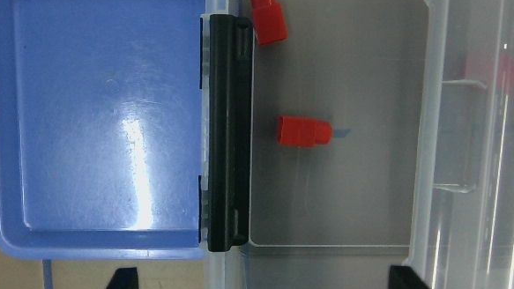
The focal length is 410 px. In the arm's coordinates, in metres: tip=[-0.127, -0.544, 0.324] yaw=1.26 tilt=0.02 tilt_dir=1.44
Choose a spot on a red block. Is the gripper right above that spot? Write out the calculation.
Red block: at (301, 131)
Where the gripper would land: (245, 177)
Gap right in the picture ≈ 0.068 m
Gap up in the picture ≈ 0.021 m
Picture right, in the arm's axes = (cos(yaw), sin(yaw)) = (cos(1.26), sin(1.26)) = (0.306, 0.952)
Picture up, in the arm's axes = (-sin(yaw), cos(yaw)) = (-0.952, 0.306)
Move = gap right * picture right + gap up * picture up = 0.068 * (0.306, 0.952) + 0.021 * (-0.952, 0.306) = (0.001, 0.071) m
Goal = tip + move = (-0.127, -0.544) + (0.001, 0.071) = (-0.126, -0.473) m
Length of the move = sqrt(0.001^2 + 0.071^2) = 0.071 m
Lined up (within 0.02 m)? 0.071 >= 0.02, so no
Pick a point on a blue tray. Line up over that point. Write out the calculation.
Blue tray: at (89, 38)
Where the gripper would land: (245, 177)
Gap right in the picture ≈ -0.168 m
Gap up in the picture ≈ 0.125 m
Picture right, in the arm's axes = (cos(yaw), sin(yaw)) = (cos(1.26), sin(1.26)) = (0.306, 0.952)
Picture up, in the arm's axes = (-sin(yaw), cos(yaw)) = (-0.952, 0.306)
Move = gap right * picture right + gap up * picture up = -0.168 * (0.306, 0.952) + 0.125 * (-0.952, 0.306) = (-0.170, -0.122) m
Goal = tip + move = (-0.127, -0.544) + (-0.170, -0.122) = (-0.297, -0.666) m
Length of the move = sqrt((-0.170)^2 + (-0.122)^2) = 0.209 m
Lined up before moving (within 0.02 m)? 0.209 >= 0.02, so no
